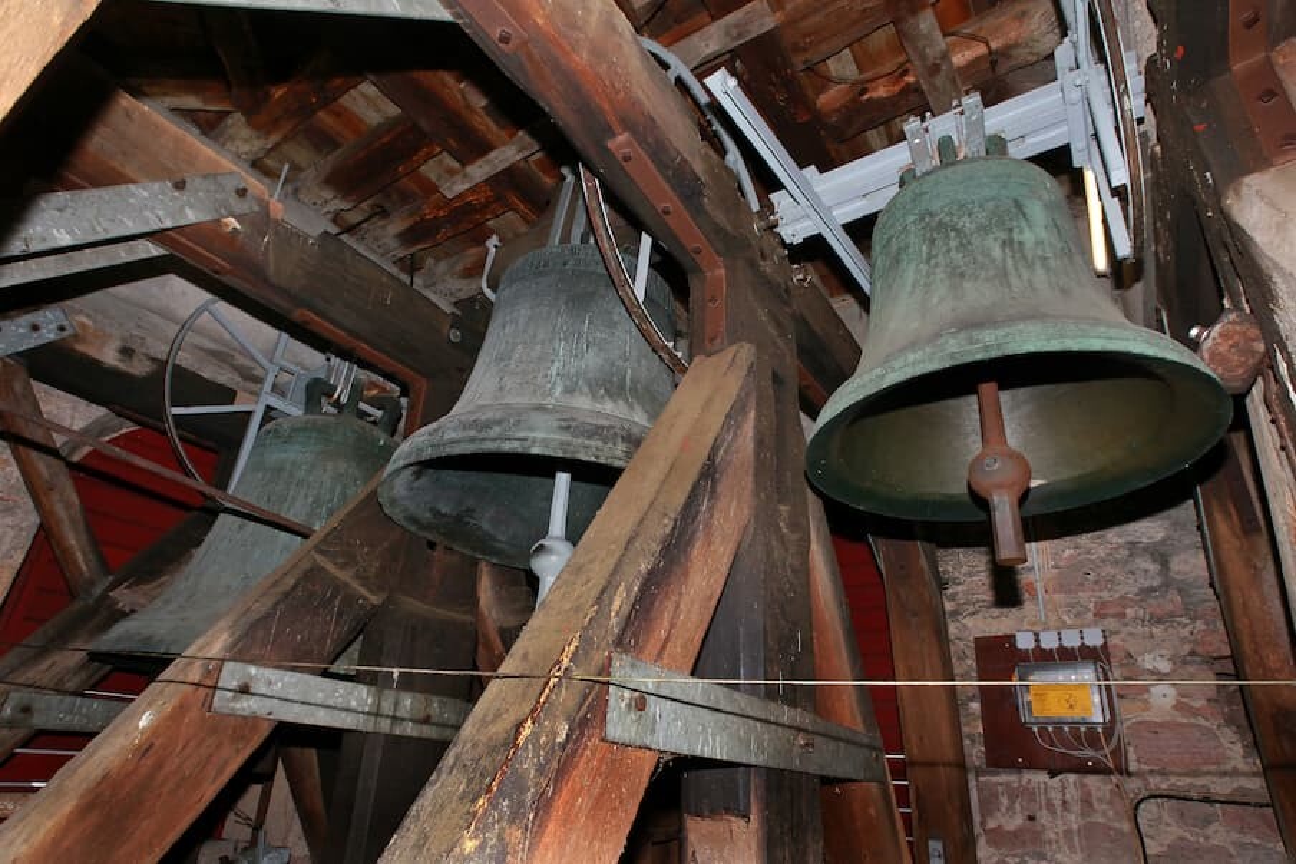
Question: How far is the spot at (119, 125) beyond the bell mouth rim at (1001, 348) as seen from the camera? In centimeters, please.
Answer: 63

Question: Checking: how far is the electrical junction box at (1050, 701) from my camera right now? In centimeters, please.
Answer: 334

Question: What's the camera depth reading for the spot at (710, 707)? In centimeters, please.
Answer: 160

